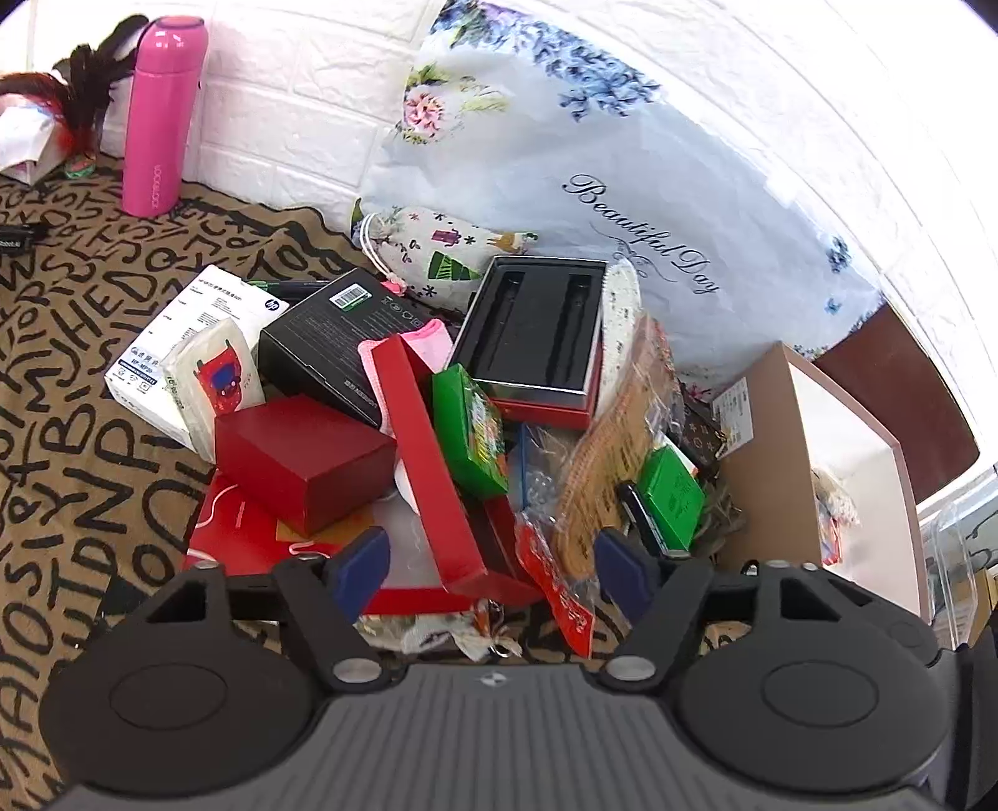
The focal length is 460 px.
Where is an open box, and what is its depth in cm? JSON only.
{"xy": [537, 337], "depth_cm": 31.1}
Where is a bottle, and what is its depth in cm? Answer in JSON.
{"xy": [163, 116], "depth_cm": 24.5}
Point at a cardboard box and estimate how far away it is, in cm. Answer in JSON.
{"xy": [774, 474], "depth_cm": 34.4}
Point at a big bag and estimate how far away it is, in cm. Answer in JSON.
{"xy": [624, 161], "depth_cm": 30.1}
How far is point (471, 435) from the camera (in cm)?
24.3
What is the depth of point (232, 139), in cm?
32.8
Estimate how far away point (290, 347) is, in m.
0.256
